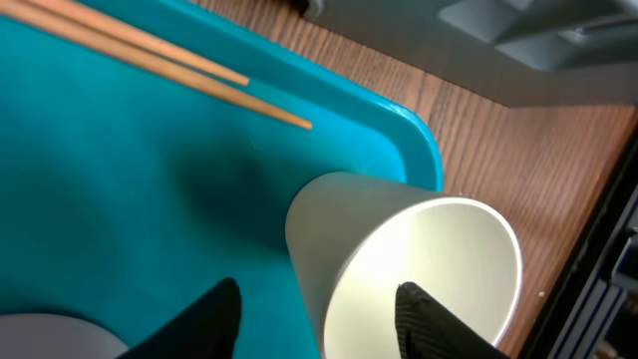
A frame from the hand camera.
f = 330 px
- the teal tray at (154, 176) distance along gripper axis: 59 mm
- the teal tray side relative to gripper (left/right): left
- in-hand camera vertical offset from the tool axis to the teal tray: up 10 mm
